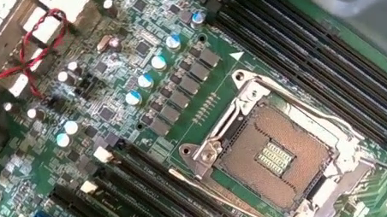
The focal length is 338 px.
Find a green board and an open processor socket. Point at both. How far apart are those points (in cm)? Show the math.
Green board: at (111, 74), depth ≈ 20.9 cm
Open processor socket: at (282, 155), depth ≈ 20.8 cm
Offset in the image plane ≈ 11.7 cm
Depth offset = 20.9 − 20.8 = 0.1 cm
Straight-line distance = √(offset in the image plane² + depth offset²) = √(11.7² + 0.1²) = 11.7 cm
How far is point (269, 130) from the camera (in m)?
0.206
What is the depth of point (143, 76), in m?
0.200
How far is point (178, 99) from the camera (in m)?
0.203
